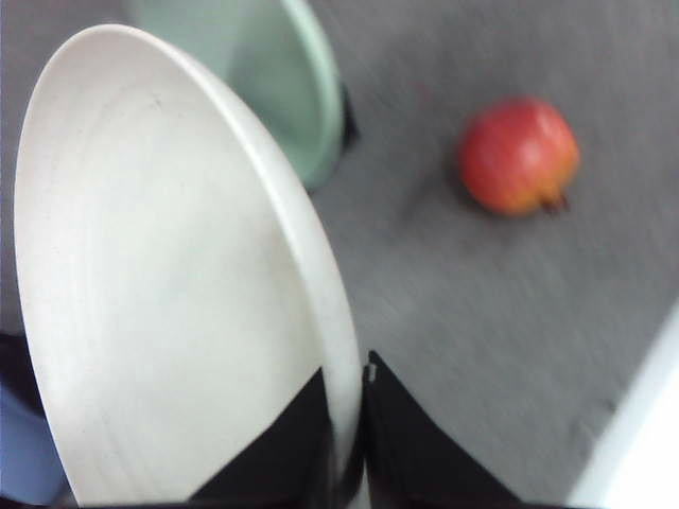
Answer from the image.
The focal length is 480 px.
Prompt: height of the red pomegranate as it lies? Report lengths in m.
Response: 0.063 metres.

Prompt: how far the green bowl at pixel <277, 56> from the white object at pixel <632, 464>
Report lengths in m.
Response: 0.361 metres.

